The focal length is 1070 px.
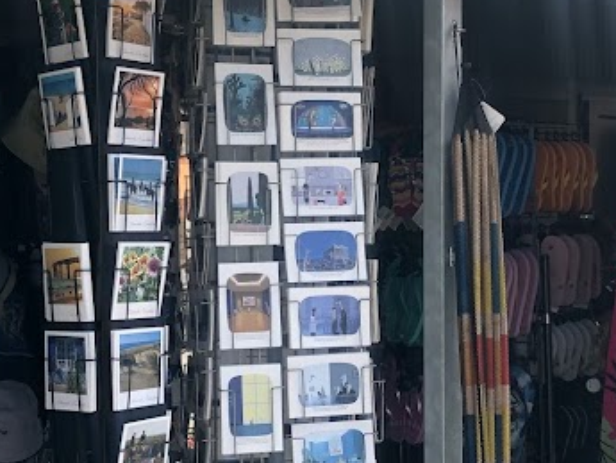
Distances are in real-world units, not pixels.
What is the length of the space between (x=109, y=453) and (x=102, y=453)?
2 centimetres

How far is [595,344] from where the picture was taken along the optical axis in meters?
4.70

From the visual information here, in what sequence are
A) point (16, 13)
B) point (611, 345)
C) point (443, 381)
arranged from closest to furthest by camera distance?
point (443, 381) < point (16, 13) < point (611, 345)

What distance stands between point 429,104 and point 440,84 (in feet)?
0.18

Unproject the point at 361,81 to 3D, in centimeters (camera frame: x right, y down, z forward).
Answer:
(15, -41, 290)

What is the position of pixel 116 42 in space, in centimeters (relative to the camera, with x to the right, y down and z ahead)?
(-47, -46, 257)

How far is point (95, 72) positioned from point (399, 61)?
2032 mm

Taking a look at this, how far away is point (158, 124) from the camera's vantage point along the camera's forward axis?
267cm

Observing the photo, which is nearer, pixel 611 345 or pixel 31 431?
pixel 31 431

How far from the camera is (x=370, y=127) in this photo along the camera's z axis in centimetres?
304

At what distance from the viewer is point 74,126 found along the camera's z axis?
2597mm

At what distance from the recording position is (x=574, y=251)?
4.65 metres

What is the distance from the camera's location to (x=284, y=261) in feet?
9.23

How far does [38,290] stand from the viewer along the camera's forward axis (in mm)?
3289

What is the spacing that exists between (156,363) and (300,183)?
0.60m

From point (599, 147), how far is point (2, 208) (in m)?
2.99

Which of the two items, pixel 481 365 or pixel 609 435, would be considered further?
pixel 609 435

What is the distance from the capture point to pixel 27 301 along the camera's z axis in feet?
11.0

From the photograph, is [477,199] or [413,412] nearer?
[477,199]

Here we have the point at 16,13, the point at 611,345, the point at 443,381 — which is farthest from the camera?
the point at 611,345

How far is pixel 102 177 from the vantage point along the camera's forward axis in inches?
101

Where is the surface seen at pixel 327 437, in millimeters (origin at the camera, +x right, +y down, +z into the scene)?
(51, 533, 2803)

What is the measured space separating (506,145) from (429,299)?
1892 mm
